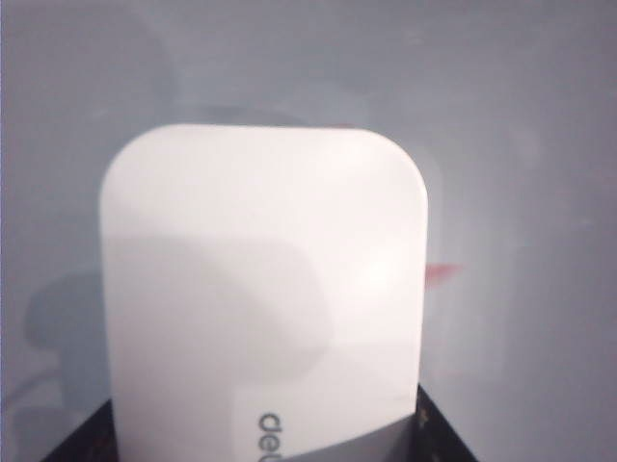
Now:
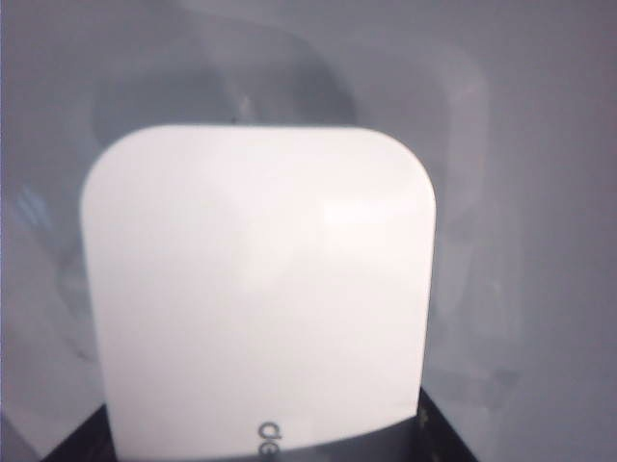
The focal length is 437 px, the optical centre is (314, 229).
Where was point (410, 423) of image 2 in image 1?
on the gripper
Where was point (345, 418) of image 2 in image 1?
moved
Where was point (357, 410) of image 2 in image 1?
moved
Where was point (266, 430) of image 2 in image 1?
moved
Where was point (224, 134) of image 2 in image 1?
moved
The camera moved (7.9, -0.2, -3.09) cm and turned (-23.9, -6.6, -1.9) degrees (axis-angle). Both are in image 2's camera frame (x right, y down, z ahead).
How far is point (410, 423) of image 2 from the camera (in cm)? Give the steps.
Match in image 1: it moves with the camera, so can't triangulate
Depth ≈ 9.4 cm
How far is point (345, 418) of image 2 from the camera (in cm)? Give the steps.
Match in image 1: it moved, so can't triangulate
Depth ≈ 9.2 cm
